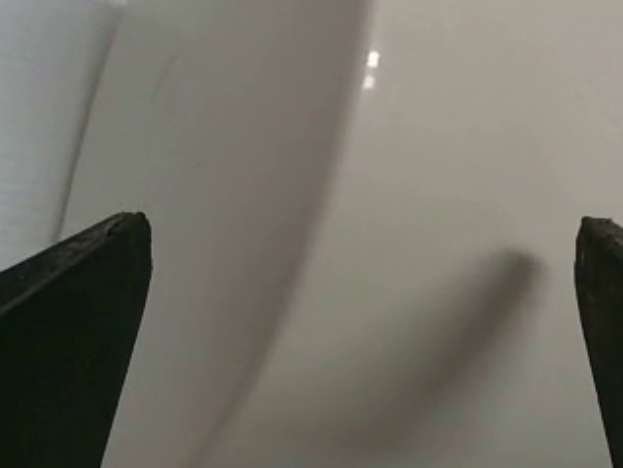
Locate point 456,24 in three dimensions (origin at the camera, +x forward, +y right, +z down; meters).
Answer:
(0.139, 0.027, -0.039)

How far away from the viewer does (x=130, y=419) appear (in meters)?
0.182

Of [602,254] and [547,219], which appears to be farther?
[547,219]

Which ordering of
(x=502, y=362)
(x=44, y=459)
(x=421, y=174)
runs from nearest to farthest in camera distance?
1. (x=44, y=459)
2. (x=421, y=174)
3. (x=502, y=362)

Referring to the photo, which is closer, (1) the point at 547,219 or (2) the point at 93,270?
(2) the point at 93,270

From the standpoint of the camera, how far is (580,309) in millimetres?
145

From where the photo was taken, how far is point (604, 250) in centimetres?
12.5

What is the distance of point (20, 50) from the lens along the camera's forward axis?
1.160 feet

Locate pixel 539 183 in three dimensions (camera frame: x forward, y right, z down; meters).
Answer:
(0.148, 0.045, -0.010)

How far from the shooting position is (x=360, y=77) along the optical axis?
12.6cm

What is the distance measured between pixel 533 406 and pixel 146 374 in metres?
0.085

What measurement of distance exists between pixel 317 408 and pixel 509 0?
0.087 m

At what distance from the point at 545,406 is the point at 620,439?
0.045 m

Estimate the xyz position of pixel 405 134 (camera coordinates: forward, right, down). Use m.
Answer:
(0.130, 0.016, -0.017)

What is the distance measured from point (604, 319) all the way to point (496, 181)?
3.2 cm

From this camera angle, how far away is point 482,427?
162mm

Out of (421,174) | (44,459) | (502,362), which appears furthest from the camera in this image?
(502,362)

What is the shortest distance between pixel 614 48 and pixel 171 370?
0.390 feet

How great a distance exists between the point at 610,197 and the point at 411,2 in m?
0.061

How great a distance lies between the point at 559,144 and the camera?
15.0 centimetres

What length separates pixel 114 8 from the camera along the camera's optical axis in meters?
0.378

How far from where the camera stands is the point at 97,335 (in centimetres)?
13.1
